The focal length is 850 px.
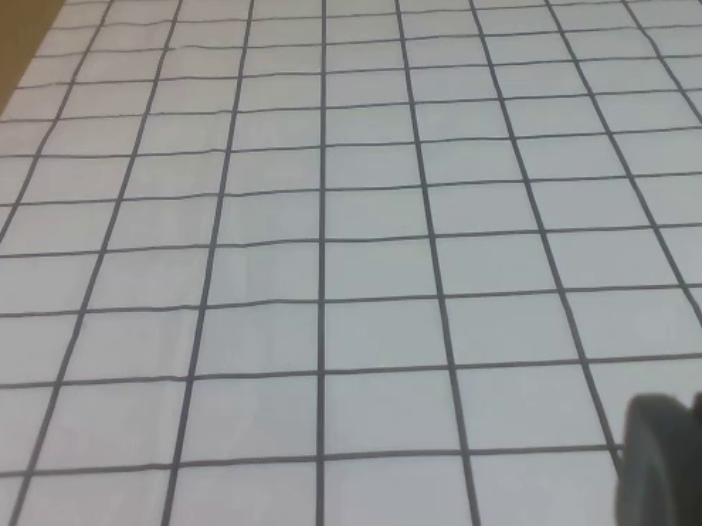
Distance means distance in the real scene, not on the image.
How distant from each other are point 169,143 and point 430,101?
0.142m

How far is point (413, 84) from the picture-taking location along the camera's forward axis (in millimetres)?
488

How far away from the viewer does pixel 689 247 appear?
36.9 centimetres

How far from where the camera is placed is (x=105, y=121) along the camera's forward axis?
18.32 inches

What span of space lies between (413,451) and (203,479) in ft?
0.230

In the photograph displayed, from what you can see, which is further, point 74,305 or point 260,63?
point 260,63

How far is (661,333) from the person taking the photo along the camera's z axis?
1.075 ft

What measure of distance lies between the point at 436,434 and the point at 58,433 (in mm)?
131

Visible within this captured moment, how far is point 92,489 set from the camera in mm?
279

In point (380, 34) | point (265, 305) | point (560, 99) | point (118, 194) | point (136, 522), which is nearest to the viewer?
point (136, 522)

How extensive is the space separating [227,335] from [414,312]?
74 millimetres

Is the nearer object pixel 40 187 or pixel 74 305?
pixel 74 305

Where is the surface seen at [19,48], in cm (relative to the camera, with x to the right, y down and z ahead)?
(-19.1, -12.3, 50.3)

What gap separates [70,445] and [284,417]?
73 mm

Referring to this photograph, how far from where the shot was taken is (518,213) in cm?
39.1

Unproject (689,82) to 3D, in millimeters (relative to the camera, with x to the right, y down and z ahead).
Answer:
(189, -100, 484)

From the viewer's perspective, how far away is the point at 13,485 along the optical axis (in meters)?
0.281

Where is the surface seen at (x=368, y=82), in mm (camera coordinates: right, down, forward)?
(10, -102, 491)

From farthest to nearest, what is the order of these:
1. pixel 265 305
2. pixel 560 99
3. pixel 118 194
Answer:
pixel 560 99, pixel 118 194, pixel 265 305

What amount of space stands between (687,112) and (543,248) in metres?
0.149

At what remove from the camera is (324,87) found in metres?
0.488

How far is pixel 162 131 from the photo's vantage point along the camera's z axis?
17.91 inches

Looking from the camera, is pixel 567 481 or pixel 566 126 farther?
pixel 566 126
